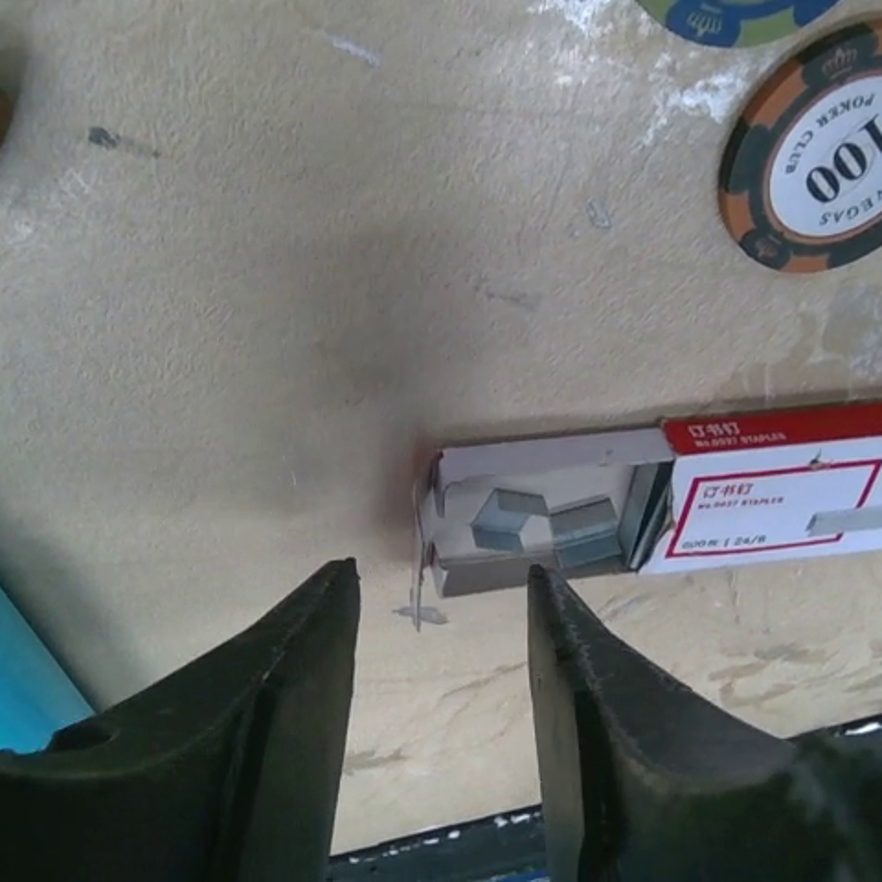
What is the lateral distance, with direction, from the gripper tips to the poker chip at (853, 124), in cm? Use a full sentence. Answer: Lining my fingers up with the poker chip at (853, 124) takes a sideways move of 6.4 centimetres right.
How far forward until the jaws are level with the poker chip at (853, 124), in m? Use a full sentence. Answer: The remaining forward travel before the fingers are even with the poker chip at (853, 124) is 0.034 metres.
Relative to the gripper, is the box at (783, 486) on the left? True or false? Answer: False
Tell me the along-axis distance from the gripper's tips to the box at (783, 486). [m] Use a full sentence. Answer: Along the gripper's pointing direction, the box at (783, 486) lies ahead of the fingertips by 0.022 metres.
